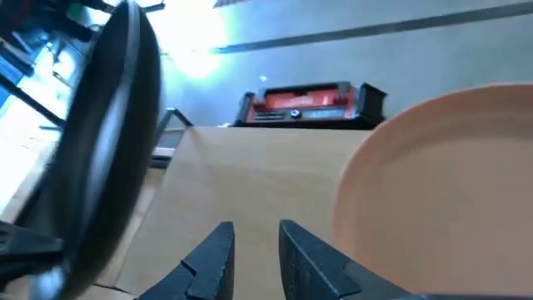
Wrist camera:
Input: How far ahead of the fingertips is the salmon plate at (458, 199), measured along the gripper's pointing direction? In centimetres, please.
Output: 10.8
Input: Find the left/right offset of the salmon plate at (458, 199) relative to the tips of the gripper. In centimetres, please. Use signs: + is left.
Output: -15.2
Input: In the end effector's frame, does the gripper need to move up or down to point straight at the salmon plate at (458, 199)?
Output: down
